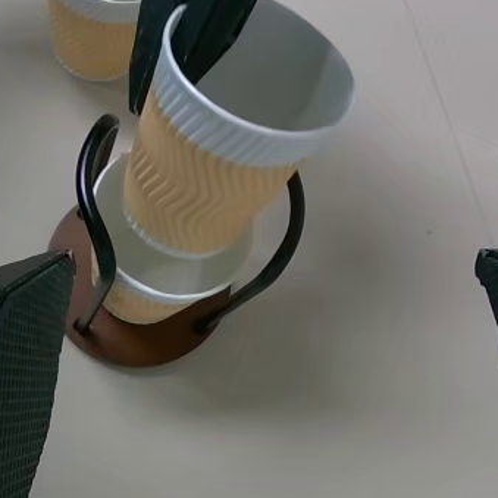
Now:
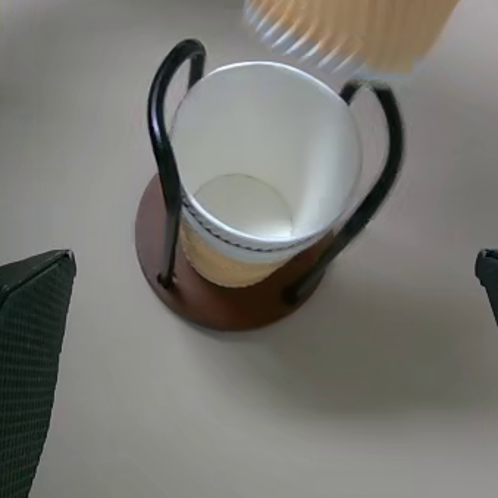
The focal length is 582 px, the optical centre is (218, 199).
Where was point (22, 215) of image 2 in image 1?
out of view
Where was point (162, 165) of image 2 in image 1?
[95, 234]
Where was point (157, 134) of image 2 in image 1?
[87, 205]
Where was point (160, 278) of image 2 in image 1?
[77, 325]
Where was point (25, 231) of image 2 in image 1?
out of view
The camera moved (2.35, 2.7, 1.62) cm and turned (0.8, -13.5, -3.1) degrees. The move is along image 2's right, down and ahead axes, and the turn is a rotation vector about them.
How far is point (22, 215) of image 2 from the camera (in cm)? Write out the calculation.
Match in image 1: out of view, so can't triangulate
Depth by eye ≈ 30.7 cm
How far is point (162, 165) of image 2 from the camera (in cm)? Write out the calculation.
Match in image 1: (95, 234)
Lens distortion: small
Without the rotation = (95, 234) rotated by (-0.8, 13.5, 3.1) degrees = (232, 238)
Shift in y = 238 - 165 = 73 px
Pixels from centre = 238 - 199 = 39 px
Depth = (focal length * move down - pixels from centre * move ahead) / shift = (582 * 2.7 - 39 * 1.62) / 73 = (1571.4 - 63.18) / 73 = 1508.22 / 73 = 20.7 cm
